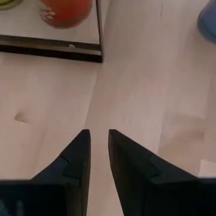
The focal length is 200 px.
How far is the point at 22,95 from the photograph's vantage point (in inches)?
10.00

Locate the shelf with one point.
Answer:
(28, 44)

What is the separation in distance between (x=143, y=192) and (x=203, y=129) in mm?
208

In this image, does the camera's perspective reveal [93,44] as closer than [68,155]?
No

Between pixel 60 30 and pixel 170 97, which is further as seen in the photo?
pixel 170 97

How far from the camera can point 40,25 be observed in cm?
22.7

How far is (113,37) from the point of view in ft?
0.895

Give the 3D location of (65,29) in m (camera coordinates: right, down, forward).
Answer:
(-0.051, -0.093, 0.225)

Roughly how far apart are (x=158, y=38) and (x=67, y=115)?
16.1cm

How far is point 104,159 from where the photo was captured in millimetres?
236

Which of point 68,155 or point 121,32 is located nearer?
point 68,155

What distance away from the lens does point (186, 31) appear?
0.274 m

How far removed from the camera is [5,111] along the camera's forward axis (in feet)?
0.817

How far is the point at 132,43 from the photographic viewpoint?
271mm

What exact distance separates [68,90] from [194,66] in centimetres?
16.5

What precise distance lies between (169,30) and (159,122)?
12.8 centimetres

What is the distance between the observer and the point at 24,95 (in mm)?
254

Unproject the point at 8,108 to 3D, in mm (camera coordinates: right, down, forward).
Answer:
(-137, 0, 250)
